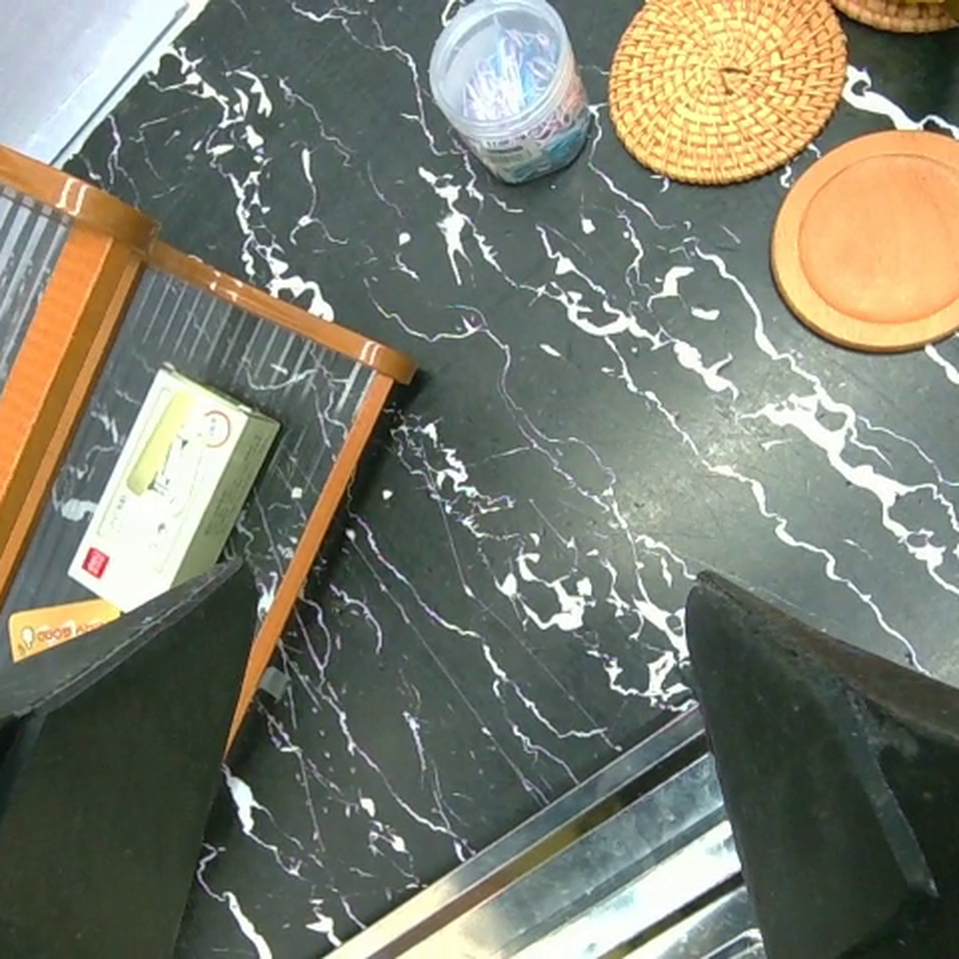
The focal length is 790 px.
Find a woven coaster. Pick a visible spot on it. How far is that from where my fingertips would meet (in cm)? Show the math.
Where the fingertips would meet: at (465, 584), depth ≈ 14.9 cm
Woven coaster: at (722, 84), depth ≈ 33.8 cm
Forward = object depth - fingertip depth = 33.8 - 14.9 = 18.9 cm
Right of the fingertips ≈ 11.0 cm
Down from the fingertips ≈ -19.3 cm
Total distance = sqrt(forward^2 + right^2 + down^2) = sqrt(18.9^2 + 11.0^2 + (-19.3)^2) = 29.2 cm
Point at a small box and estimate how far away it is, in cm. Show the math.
Location: (162, 520)
Opposite edges: (112, 474), (230, 529)
Span in pixels = sqrt((230 - 112)^2 + (529 - 474)^2) = 130 px
Actual span ≈ 6.1 cm
Distance from the camera = focal length * actual span / span in pixels = 790 * 6.1 / 130 = 37.1 cm
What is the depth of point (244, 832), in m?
0.386
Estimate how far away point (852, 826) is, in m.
0.081
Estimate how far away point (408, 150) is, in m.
0.388
